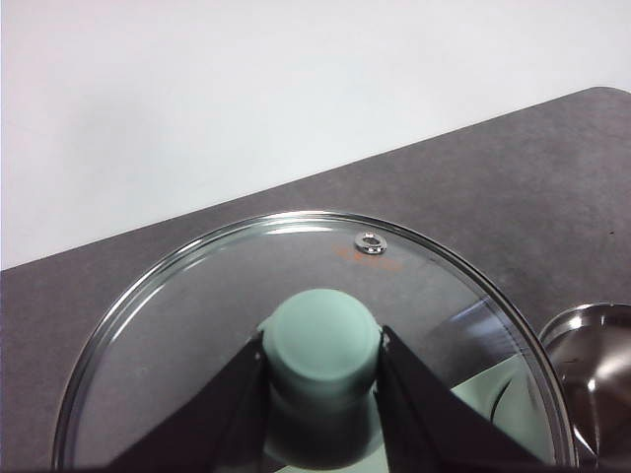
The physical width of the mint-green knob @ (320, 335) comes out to 27 mm.
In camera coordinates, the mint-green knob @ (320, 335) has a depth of 109 mm.
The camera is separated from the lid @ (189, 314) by 156 mm.
